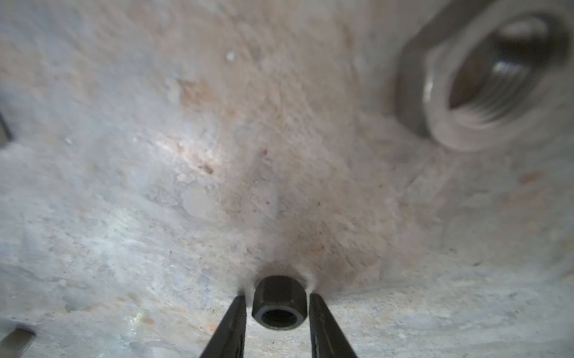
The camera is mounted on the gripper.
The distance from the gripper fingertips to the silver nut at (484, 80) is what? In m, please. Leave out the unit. 0.100
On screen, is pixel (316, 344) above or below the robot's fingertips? Below.
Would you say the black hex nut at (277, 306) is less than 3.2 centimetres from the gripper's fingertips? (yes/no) Yes.
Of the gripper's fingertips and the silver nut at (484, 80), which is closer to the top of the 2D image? The silver nut at (484, 80).
